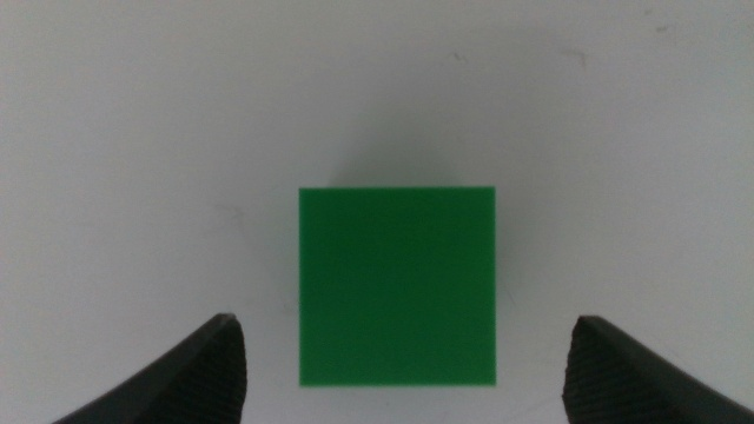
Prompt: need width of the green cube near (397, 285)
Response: 0.053m

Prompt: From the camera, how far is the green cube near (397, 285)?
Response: 0.138m

